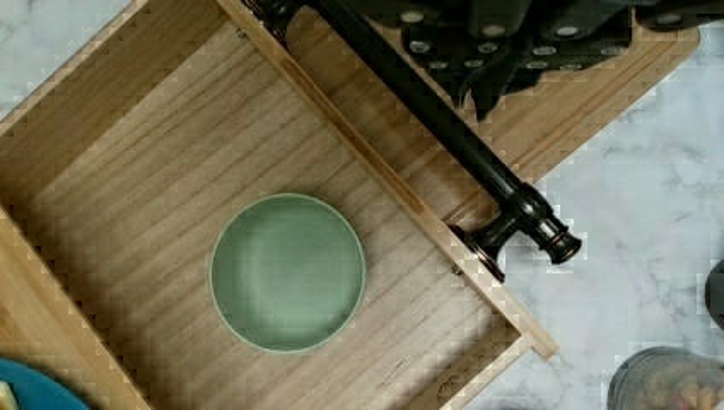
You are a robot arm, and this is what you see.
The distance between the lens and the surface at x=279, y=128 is 44.1 cm.
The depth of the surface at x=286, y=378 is 42.1 cm.
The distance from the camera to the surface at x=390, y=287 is 42.0 cm.
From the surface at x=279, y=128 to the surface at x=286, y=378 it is 20.3 cm.
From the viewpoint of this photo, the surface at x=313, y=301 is 41.9 cm away.
